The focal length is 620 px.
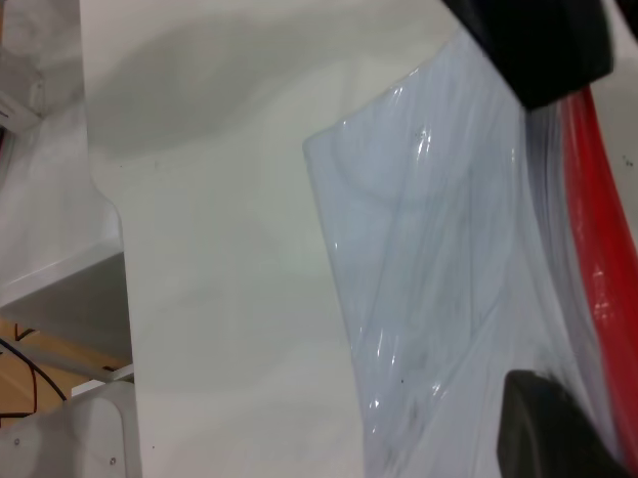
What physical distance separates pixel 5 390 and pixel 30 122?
55.0 cm

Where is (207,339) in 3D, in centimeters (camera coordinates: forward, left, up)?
(38.6, 6.9, -6.2)

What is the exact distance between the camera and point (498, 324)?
11.90 inches

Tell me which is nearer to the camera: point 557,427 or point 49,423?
point 557,427

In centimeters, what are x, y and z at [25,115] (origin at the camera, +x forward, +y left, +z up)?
(118.8, 55.7, 23.5)

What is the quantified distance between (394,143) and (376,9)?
0.367 ft

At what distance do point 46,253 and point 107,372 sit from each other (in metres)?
0.46

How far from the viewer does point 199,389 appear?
1.228 ft

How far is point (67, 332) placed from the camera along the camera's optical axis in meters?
1.17

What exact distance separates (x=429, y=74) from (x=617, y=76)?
10.4cm

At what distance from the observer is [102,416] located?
75.1cm

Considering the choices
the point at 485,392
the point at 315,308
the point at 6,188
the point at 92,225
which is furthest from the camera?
the point at 6,188

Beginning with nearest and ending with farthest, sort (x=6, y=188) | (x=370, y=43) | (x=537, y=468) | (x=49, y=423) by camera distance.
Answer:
(x=537, y=468)
(x=370, y=43)
(x=49, y=423)
(x=6, y=188)

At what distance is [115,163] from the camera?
486 millimetres

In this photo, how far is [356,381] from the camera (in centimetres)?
33.3

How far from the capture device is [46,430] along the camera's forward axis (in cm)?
78.2

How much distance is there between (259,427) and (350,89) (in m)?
0.22

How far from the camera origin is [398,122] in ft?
1.26

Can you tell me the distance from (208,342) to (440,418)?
152 mm

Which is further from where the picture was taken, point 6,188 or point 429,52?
point 6,188

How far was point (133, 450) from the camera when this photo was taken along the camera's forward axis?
28.01 inches

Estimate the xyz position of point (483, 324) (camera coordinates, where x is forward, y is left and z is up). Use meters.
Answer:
(0.308, -0.081, -0.042)
